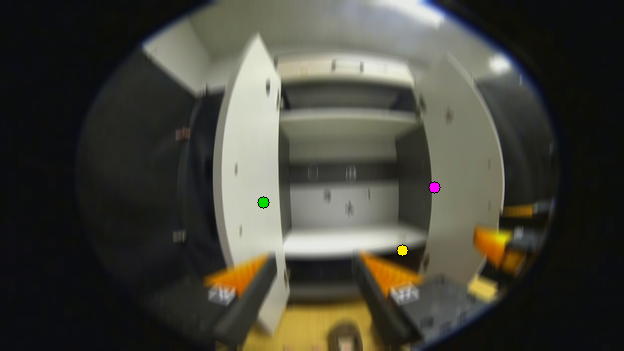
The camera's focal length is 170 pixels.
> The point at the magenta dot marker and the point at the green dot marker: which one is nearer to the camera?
point at the green dot marker
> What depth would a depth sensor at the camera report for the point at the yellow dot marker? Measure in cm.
54.4
